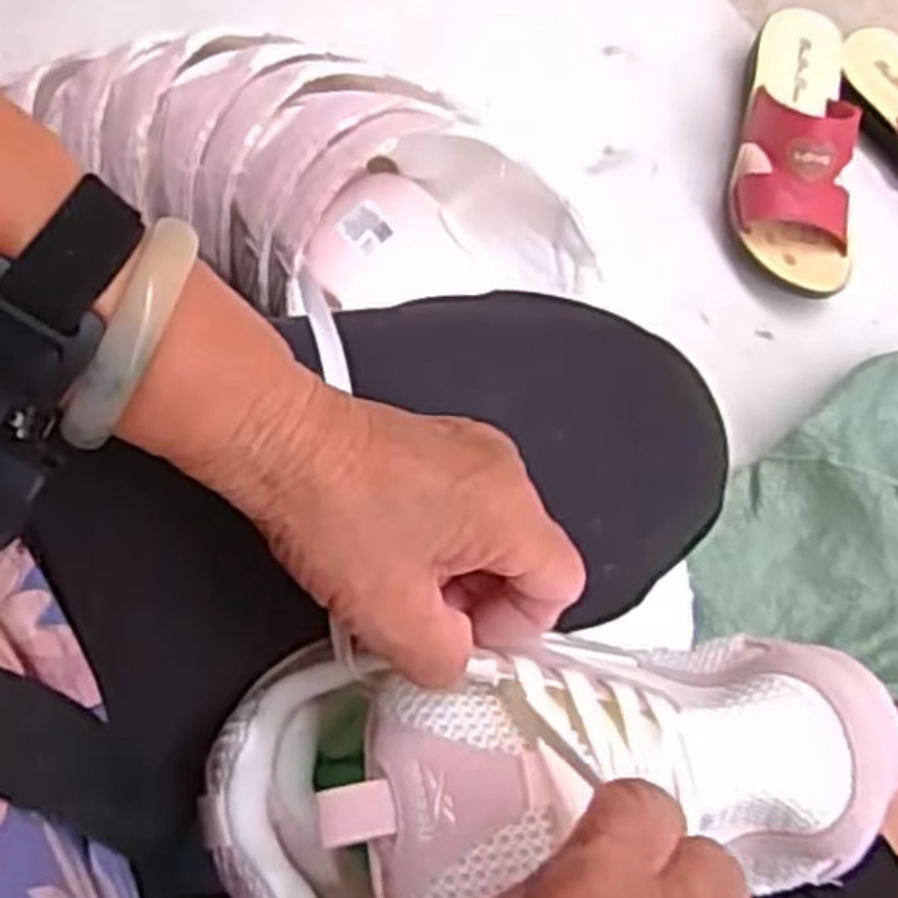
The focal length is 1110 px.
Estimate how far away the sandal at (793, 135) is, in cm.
81.3
